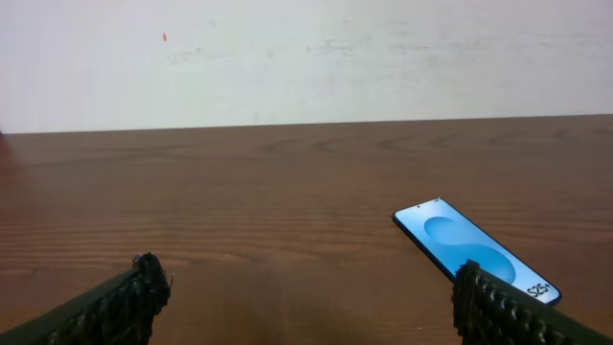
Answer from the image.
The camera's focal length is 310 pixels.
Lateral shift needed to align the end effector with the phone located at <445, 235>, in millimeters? 147mm right to line up with the phone located at <445, 235>.
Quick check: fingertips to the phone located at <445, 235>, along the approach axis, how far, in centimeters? 20.0cm in the pointing direction.
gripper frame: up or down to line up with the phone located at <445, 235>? In the gripper's frame, the vertical direction toward the phone located at <445, 235> is down.
